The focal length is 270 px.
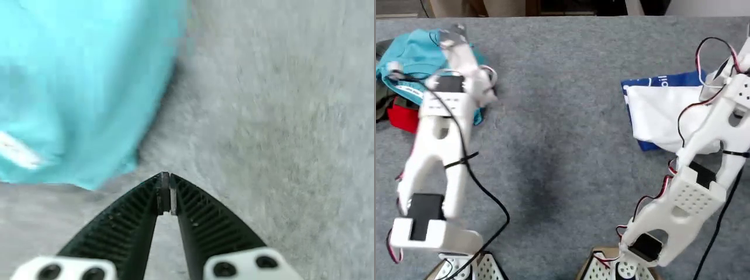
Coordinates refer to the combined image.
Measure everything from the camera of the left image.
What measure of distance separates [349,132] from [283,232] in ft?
0.36

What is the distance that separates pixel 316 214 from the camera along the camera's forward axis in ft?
0.76

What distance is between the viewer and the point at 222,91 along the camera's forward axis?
230 millimetres

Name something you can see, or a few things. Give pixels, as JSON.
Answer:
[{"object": "crumpled teal shirt", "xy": [76, 88]}]

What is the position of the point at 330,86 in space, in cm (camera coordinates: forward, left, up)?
(24.3, -13.7, 4.6)

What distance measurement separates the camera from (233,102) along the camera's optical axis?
0.23 meters

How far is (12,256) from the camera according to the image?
22.3 cm

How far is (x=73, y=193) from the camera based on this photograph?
23.2 cm

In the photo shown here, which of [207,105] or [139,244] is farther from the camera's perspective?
[207,105]

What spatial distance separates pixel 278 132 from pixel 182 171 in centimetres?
9.1

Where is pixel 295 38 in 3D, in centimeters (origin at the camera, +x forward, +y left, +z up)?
(23.9, -10.3, 8.8)

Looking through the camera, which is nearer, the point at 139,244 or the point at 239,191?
the point at 139,244

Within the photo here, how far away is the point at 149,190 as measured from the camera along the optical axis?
11.7 cm

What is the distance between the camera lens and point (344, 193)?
0.24 m

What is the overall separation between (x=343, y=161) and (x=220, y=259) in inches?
8.41

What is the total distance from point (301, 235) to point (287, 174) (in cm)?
5.3

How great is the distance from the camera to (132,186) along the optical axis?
0.718 ft
